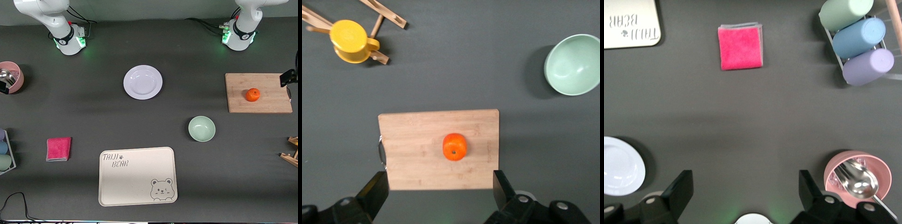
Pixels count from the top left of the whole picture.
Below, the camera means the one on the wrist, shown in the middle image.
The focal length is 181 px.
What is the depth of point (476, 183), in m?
0.54
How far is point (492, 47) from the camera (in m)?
0.45
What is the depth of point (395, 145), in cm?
51.7
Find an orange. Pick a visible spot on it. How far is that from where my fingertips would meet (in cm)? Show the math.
Where the fingertips would meet: at (441, 182), depth ≈ 16.4 cm
Orange: at (455, 146), depth ≈ 44.6 cm
Ahead = object depth - fingertip depth = 44.6 - 16.4 = 28.2 cm
Right of the fingertips ≈ 1.7 cm
Down from the fingertips ≈ 1.8 cm
Straight-line distance = √(ahead² + right² + down²) = √(28.2² + 1.7² + 1.8²) = 28.3 cm
